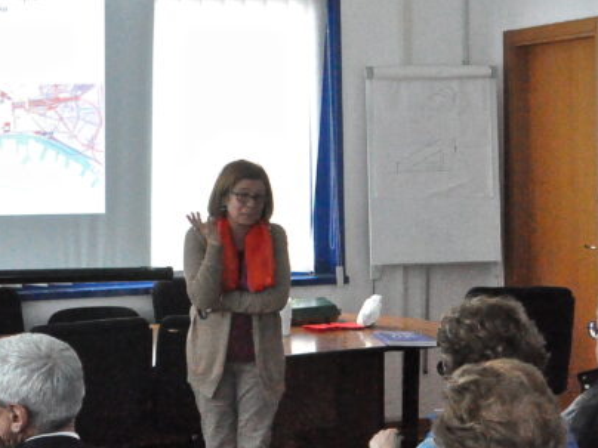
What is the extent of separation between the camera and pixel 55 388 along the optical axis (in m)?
2.42

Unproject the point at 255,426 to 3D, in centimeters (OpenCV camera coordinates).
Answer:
(-16, 72, 425)

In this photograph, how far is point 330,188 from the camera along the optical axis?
6.87 m

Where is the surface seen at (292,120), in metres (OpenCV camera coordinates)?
(-0.04, -0.59, 6.81)

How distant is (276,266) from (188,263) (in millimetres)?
313

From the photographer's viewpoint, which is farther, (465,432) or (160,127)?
(160,127)

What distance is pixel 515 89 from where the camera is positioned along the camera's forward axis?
6.98m

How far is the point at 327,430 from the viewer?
221 inches

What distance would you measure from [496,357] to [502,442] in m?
0.91

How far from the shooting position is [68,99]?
627 centimetres

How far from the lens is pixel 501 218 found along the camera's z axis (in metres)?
7.06

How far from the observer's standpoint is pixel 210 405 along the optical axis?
4.22m

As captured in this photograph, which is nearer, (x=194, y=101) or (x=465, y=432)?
(x=465, y=432)

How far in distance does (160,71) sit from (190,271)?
2.55m

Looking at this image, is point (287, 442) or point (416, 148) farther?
point (416, 148)

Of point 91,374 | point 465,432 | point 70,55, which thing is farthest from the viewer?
point 70,55

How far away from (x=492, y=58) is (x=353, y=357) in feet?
8.07

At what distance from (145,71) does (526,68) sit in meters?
2.19

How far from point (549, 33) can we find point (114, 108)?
240 cm

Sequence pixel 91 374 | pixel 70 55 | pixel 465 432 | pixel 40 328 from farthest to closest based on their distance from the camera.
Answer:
pixel 70 55 → pixel 40 328 → pixel 91 374 → pixel 465 432

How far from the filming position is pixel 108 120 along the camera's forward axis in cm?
638

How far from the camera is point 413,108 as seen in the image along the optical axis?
22.6 ft

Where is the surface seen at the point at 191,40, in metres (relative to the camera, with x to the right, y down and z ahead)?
(-0.60, -1.02, 6.54)
